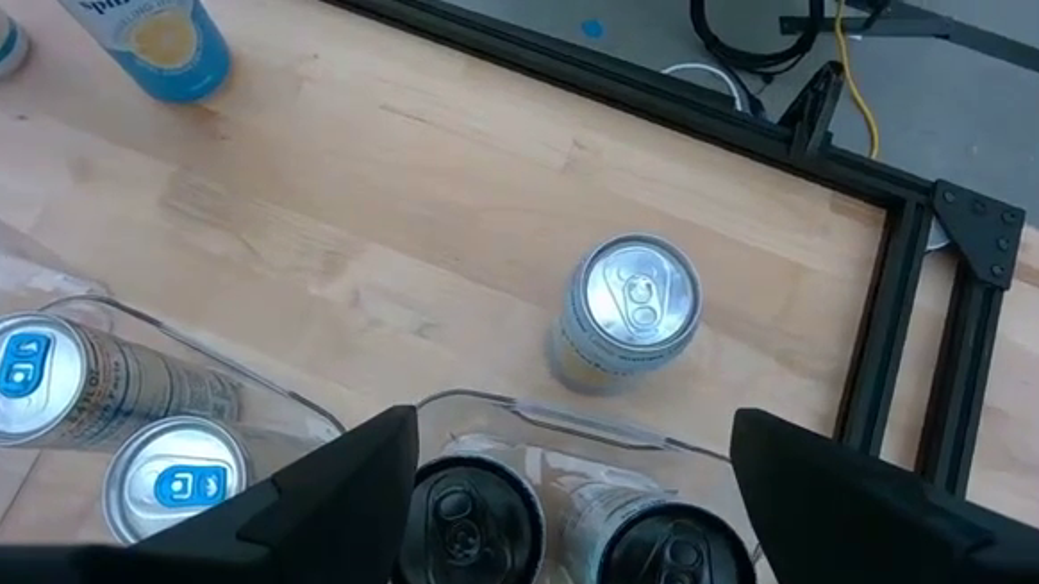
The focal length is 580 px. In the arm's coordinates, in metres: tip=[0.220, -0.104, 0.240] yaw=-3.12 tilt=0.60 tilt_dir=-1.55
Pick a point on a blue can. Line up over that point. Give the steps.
Blue can: at (157, 34)
Spot straight below the gripper: (543, 451)
Gap right in the image ≈ -0.231 m
Gap up in the image ≈ 0.241 m
Image right, in the arm's axes = (cos(yaw), sin(yaw)) = (cos(-3.12), sin(-3.12)) = (-1.000, -0.022)
Image up, in the arm's axes = (-sin(yaw), cos(yaw)) = (0.022, -1.000)
Move = gap right × image right + gap up × image up = -0.231 × (-1.000, -0.022) + 0.241 × (0.022, -1.000) = (0.236, -0.236) m
Goal = tip + move = (0.220, -0.104) + (0.236, -0.236) = (0.456, -0.340) m
Distance to move = √(0.236² + (-0.236)²) = 0.334 m
Lined up before the move (within 0.02 m)? 0.334 ≥ 0.02, so no
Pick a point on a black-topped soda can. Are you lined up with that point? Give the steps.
Black-topped soda can: at (472, 554)
Spot straight below the gripper: (543, 451)
Gap right in the image ≈ -0.029 m
Gap up in the image ≈ -0.037 m
Image right, in the arm's axes = (cos(yaw), sin(yaw)) = (cos(-3.12), sin(-3.12)) = (-1.000, -0.022)
Image up, in the arm's axes = (-sin(yaw), cos(yaw)) = (0.022, -1.000)
Move = gap right × image right + gap up × image up = -0.029 × (-1.000, -0.022) + (-0.037) × (0.022, -1.000) = (0.028, 0.038) m
Goal = tip + move = (0.220, -0.104) + (0.028, 0.038) = (0.248, -0.066) m
Distance to move = √(0.028² + 0.038²) = 0.047 m
Lined up (within 0.02 m)? 0.047 ≥ 0.02, so no
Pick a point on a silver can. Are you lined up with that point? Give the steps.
Silver can: at (59, 386)
Spot straight below the gripper: (543, 451)
Gap right in the image ≈ -0.191 m
Gap up in the image ≈ 0.021 m
Image right, in the arm's axes = (cos(yaw), sin(yaw)) = (cos(-3.12), sin(-3.12)) = (-1.000, -0.022)
Image up, in the arm's axes = (-sin(yaw), cos(yaw)) = (0.022, -1.000)
Move = gap right × image right + gap up × image up = -0.191 × (-1.000, -0.022) + 0.021 × (0.022, -1.000) = (0.191, -0.017) m
Goal = tip + move = (0.220, -0.104) + (0.191, -0.017) = (0.411, -0.121) m
Distance to move = √(0.191² + (-0.017)²) = 0.192 m
Lined up (within 0.02 m)? 0.192 ≥ 0.02, so no
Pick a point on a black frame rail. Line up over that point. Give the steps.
Black frame rail: at (789, 143)
Spot straight below the gripper: (543, 451)
Gap right in the image ≈ 0.172 m
Gap up in the image ≈ 0.207 m
Image right, in the arm's axes = (cos(yaw), sin(yaw)) = (cos(-3.12), sin(-3.12)) = (-1.000, -0.022)
Image up, in the arm's axes = (-sin(yaw), cos(yaw)) = (0.022, -1.000)
Move = gap right × image right + gap up × image up = 0.172 × (-1.000, -0.022) + 0.207 × (0.022, -1.000) = (-0.167, -0.211) m
Goal = tip + move = (0.220, -0.104) + (-0.167, -0.211) = (0.053, -0.315) m
Distance to move = √((-0.167)² + (-0.211)²) = 0.269 m
Lined up before the move (within 0.02 m)? 0.269 ≥ 0.02, so no
